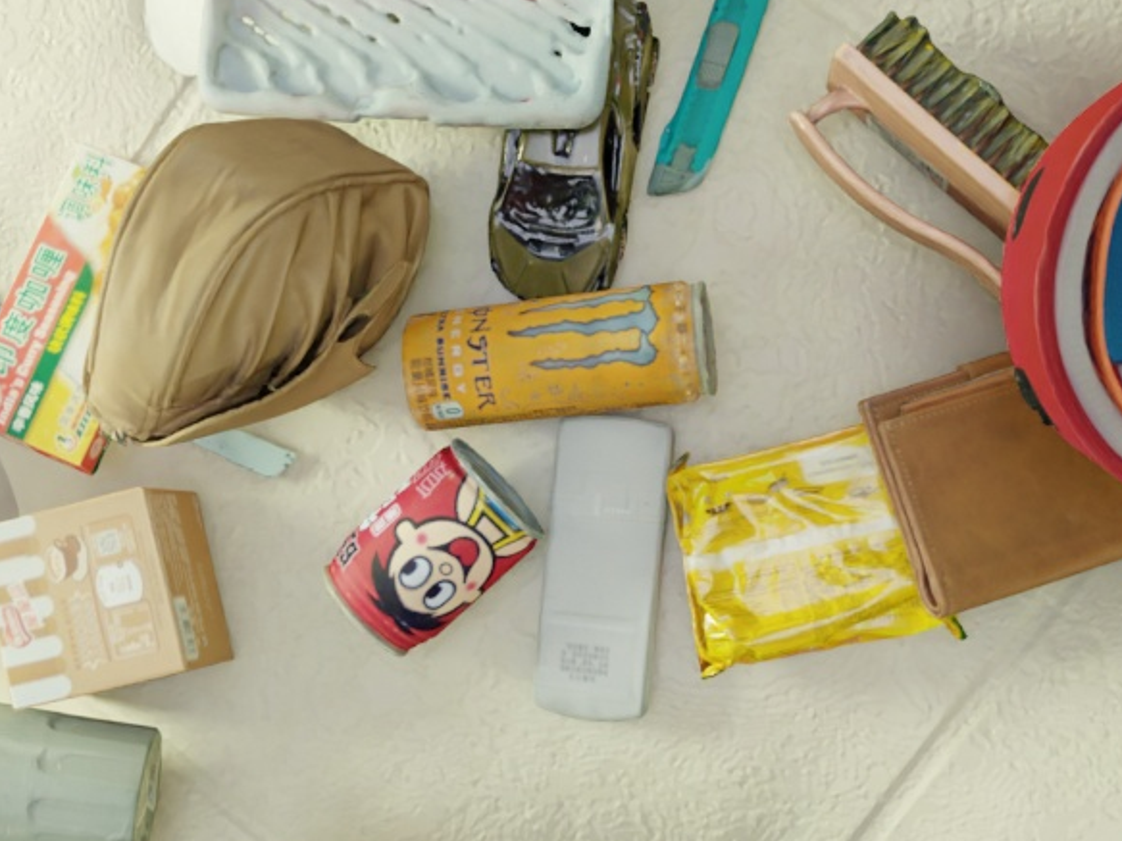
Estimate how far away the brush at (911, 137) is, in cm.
80.9
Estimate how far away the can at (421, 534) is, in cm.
86.3
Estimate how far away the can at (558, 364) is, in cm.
84.9
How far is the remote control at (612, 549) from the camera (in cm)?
86.6
